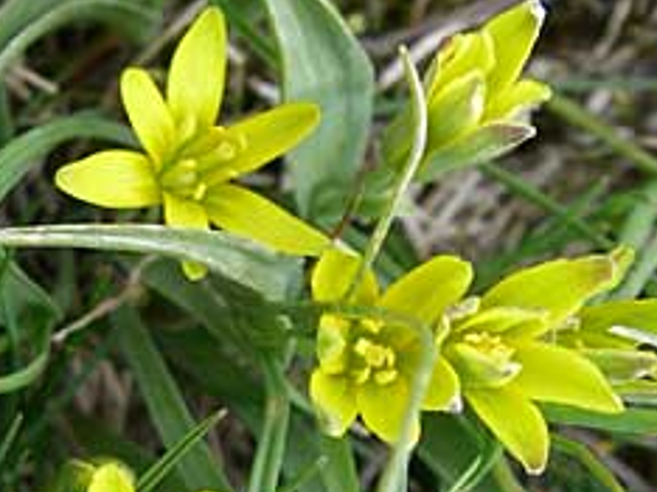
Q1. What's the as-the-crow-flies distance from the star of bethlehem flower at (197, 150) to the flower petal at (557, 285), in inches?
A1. 1.6 in

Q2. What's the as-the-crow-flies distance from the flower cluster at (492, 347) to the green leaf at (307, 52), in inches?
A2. 1.8 in

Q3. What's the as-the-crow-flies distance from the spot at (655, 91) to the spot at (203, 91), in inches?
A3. 4.2 in

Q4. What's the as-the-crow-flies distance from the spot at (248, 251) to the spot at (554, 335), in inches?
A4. 1.3 in

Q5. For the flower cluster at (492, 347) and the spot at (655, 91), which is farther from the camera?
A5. The spot at (655, 91)

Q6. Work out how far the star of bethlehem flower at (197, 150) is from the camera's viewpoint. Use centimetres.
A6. 30.0 cm

